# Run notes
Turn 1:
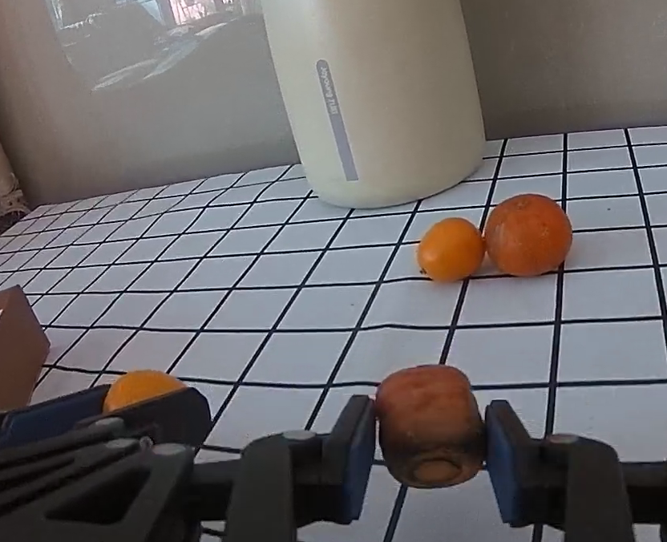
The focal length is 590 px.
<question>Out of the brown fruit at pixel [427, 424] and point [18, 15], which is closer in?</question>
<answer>brown fruit at pixel [427, 424]</answer>
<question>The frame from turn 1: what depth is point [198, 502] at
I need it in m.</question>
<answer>0.090</answer>
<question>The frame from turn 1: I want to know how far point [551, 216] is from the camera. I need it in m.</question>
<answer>0.264</answer>
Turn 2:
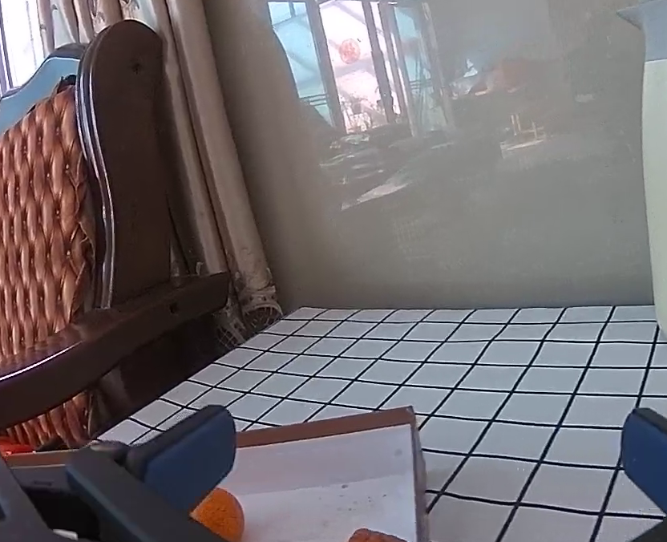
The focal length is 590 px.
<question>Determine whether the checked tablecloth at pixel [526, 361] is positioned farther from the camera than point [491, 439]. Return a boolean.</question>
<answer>true</answer>
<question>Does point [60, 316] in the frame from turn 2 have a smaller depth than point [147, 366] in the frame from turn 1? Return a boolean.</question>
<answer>false</answer>
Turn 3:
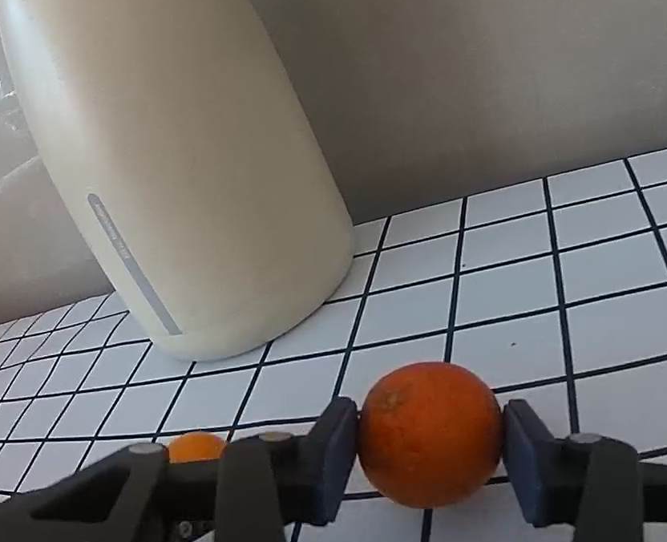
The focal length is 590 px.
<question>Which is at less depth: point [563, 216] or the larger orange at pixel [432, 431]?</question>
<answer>larger orange at pixel [432, 431]</answer>
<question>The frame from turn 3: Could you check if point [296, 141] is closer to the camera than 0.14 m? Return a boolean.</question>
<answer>false</answer>
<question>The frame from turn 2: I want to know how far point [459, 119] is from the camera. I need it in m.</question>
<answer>0.576</answer>
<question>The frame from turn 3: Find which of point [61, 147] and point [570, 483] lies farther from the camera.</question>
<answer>point [61, 147]</answer>
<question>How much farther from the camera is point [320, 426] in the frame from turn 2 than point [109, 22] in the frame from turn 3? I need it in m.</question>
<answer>0.126</answer>
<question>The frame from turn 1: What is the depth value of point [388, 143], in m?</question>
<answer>0.368</answer>
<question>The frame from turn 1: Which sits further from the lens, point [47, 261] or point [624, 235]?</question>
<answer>point [47, 261]</answer>
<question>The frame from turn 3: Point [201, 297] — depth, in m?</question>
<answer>0.276</answer>
